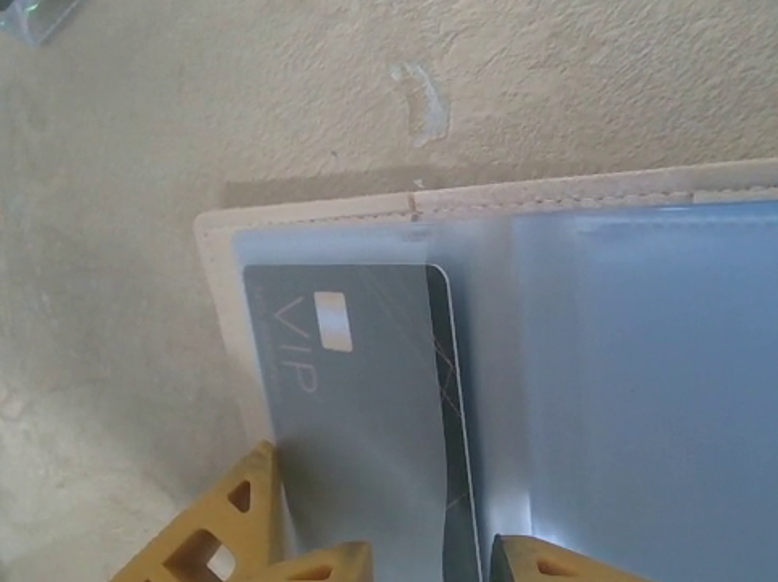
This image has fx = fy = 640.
Q1. Please estimate the fingertips' distance from the dark VIP-printed credit card at (x=357, y=423). Report lengths in cm. Reply in plain English.
A1. Straight-line range from the fingertips to the dark VIP-printed credit card at (x=357, y=423): 3.8 cm.

Q2. wrist view, fingers at the beige stitched folding card holder at (x=694, y=440), up or down? Use a full sentence.
A2. For the fingers to point right at the beige stitched folding card holder at (x=694, y=440), the wrist-cam view says move up.

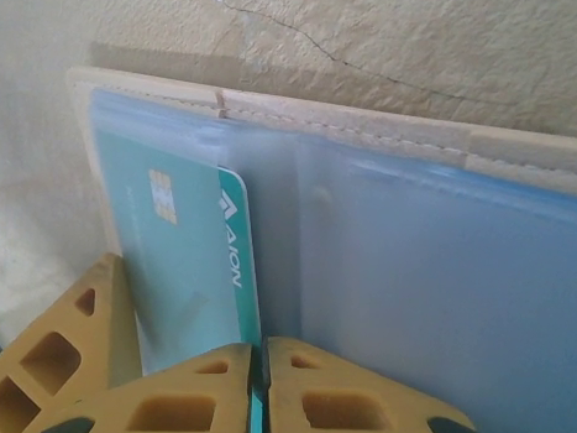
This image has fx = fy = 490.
Q3. Please estimate the fingertips' distance from the beige blue-lined folding card holder at (x=459, y=157). Report lengths in cm. Reply in plain English.
A3. Straight-line range from the fingertips to the beige blue-lined folding card holder at (x=459, y=157): 5.4 cm.

Q4. wrist view, fingers at the teal chip card at (x=193, y=251), up or down? Use a full sentence.
A4. For the fingers to point right at the teal chip card at (x=193, y=251), the wrist-cam view says move up.

